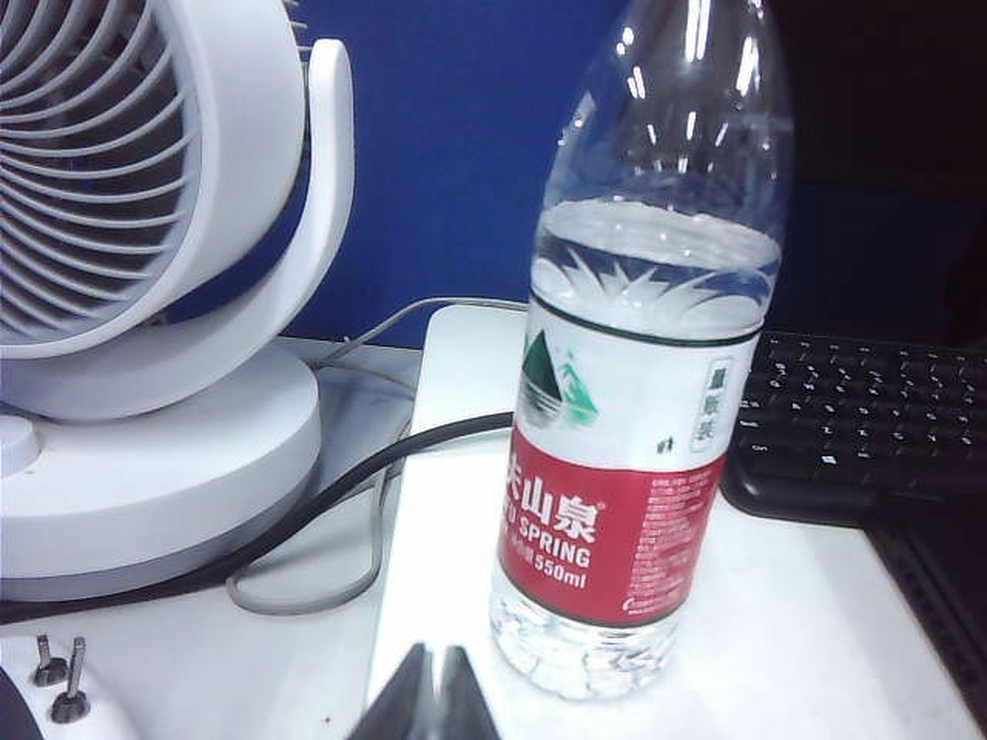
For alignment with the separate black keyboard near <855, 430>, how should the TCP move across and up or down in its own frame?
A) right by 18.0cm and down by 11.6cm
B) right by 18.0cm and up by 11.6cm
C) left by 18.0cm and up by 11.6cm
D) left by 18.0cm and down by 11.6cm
A)
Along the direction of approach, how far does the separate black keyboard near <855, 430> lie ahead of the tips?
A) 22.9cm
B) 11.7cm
A)
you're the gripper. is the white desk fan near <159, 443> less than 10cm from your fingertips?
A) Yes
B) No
B)
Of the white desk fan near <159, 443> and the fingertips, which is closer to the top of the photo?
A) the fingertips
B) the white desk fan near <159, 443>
B)
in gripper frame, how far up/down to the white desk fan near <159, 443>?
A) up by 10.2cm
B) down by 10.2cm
B)
